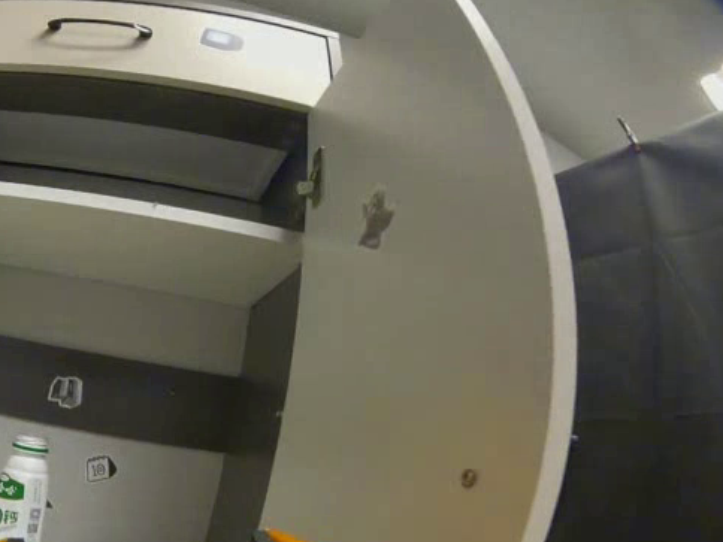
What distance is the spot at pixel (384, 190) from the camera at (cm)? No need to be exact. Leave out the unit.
32
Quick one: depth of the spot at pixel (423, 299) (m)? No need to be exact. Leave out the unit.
0.25
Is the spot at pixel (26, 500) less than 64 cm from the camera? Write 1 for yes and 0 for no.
1
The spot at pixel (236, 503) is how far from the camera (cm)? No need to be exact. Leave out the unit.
47
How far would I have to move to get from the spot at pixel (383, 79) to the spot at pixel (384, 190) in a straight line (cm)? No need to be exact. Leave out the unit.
11
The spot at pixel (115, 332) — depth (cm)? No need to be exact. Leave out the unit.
56
